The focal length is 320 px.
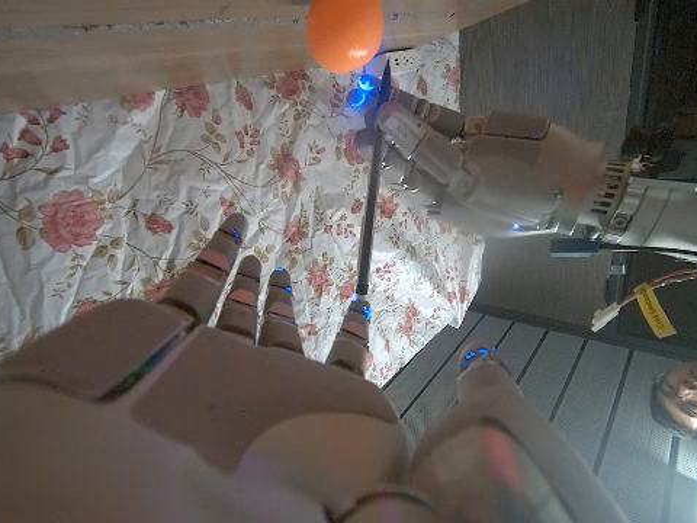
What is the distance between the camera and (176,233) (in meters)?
0.553

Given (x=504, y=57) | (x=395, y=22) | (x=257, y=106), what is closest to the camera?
(x=395, y=22)

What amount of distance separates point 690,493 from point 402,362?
1114 millimetres

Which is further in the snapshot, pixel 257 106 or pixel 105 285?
pixel 257 106

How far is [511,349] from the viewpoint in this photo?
213.3cm

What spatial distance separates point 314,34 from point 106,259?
17.33 inches

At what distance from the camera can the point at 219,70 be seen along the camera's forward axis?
50.6 centimetres

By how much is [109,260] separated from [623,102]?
2119 mm

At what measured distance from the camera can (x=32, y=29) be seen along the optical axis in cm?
22.9

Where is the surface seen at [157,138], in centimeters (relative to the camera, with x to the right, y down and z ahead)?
(-31.9, -18.8, 52.0)

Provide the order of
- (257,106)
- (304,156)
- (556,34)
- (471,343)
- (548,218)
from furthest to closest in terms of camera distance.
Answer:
(471,343) → (556,34) → (304,156) → (257,106) → (548,218)

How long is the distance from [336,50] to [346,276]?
54.5cm

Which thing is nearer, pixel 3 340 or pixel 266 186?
pixel 3 340

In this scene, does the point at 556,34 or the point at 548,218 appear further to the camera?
the point at 556,34

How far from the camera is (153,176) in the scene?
52.2 cm

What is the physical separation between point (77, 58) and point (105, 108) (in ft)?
0.633

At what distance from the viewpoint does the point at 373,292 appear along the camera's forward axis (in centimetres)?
91.4

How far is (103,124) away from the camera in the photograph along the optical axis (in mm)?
467

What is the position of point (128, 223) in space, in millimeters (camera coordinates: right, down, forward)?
(-364, -58, 507)

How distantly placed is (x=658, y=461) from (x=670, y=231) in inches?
64.83

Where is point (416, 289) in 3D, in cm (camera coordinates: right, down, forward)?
(20.6, 8.4, 104.2)

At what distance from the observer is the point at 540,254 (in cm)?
209.0

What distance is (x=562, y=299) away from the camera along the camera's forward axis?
2.116 metres
